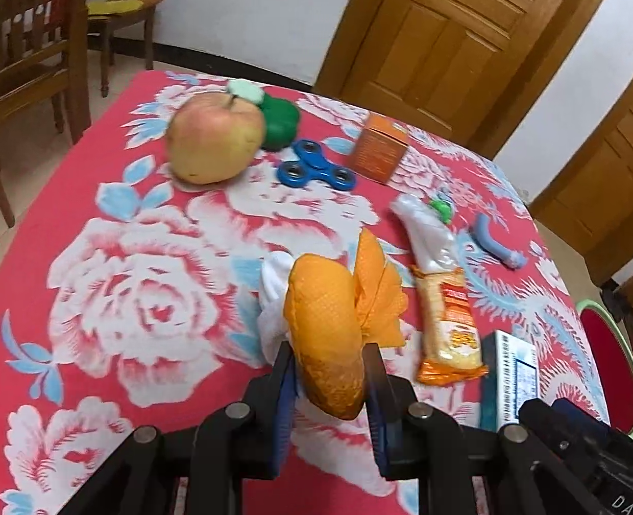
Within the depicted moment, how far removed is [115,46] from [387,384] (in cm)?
238.6

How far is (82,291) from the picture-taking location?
150mm

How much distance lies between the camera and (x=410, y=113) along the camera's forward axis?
1585mm

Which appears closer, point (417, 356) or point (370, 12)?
point (417, 356)

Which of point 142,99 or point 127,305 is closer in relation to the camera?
point 127,305

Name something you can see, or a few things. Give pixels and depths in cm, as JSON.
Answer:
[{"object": "blue fidget spinner", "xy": [316, 169], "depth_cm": 26.6}, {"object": "green toy", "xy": [279, 118], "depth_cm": 27.2}, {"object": "red flowered tablecloth", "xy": [132, 238], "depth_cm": 18.2}, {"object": "crumpled orange paper", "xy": [327, 320], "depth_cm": 9.7}, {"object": "orange carton", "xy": [381, 147], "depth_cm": 26.7}, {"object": "apple", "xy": [215, 136], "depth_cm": 18.5}]

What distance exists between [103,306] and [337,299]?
0.140m

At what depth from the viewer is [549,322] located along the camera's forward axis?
0.255m

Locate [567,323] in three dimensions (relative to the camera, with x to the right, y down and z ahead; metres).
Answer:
(0.284, 0.072, 0.266)

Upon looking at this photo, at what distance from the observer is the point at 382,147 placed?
26.6 cm

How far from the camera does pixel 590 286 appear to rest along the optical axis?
152.2 centimetres

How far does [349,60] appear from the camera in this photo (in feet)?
4.741

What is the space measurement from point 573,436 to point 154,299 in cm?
24.1

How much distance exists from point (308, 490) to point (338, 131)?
0.336 metres

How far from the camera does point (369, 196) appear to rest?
278 mm

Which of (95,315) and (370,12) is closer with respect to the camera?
(95,315)

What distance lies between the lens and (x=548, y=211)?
1.627 m

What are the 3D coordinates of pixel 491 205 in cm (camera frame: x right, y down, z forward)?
(22.3, -6.9, 35.5)
